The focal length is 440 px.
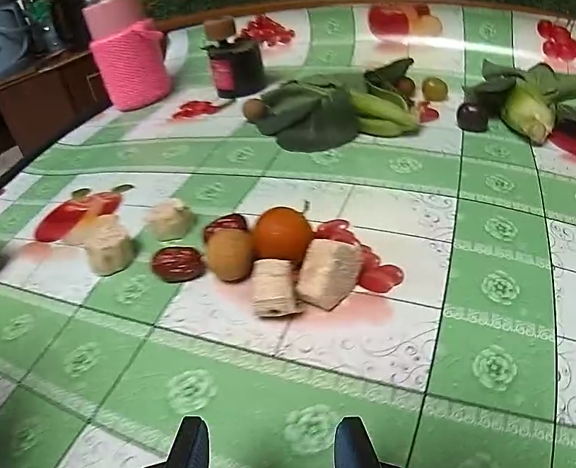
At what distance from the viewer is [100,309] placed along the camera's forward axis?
0.228 meters

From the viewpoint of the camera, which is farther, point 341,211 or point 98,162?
point 98,162

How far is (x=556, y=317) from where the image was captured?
18.1 centimetres

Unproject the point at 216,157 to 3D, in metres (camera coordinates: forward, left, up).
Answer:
(0.349, 0.057, 0.063)

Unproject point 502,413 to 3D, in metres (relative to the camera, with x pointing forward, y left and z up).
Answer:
(0.148, -0.087, -0.067)

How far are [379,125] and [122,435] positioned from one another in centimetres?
28.0

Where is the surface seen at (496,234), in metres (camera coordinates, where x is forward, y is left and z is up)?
(0.232, -0.119, 0.004)

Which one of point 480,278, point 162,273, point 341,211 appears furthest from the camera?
point 341,211

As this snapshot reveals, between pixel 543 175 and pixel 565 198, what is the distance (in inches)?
1.12

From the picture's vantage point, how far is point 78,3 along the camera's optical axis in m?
1.202

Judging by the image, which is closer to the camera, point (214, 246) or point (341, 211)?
point (214, 246)

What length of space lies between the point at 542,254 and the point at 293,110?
0.221m

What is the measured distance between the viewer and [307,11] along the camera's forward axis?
20.61 inches

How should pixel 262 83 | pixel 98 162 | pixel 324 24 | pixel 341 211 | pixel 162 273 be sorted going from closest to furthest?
pixel 162 273, pixel 341 211, pixel 98 162, pixel 262 83, pixel 324 24

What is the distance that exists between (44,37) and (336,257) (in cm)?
167.5

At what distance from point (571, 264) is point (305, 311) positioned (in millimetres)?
152

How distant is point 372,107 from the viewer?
1.071 feet

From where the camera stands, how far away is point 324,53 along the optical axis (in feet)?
1.714

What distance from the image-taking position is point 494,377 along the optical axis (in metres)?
0.161

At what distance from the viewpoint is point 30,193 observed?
377 mm

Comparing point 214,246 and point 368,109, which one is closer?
point 214,246

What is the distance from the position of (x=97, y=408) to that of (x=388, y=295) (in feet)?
0.484

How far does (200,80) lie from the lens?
21.47 inches
